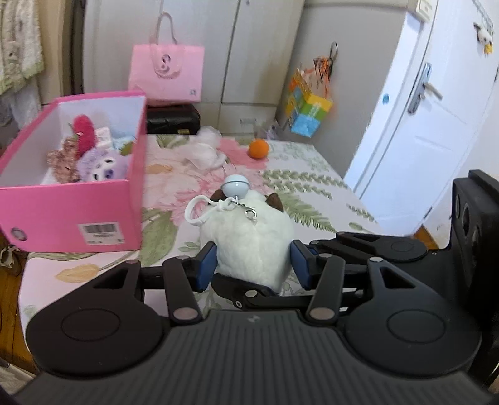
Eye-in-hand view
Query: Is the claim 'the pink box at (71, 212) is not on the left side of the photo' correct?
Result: no
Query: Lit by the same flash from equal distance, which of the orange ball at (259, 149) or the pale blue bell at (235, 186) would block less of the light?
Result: the pale blue bell
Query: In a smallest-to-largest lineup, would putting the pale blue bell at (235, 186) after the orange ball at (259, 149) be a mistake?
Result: yes
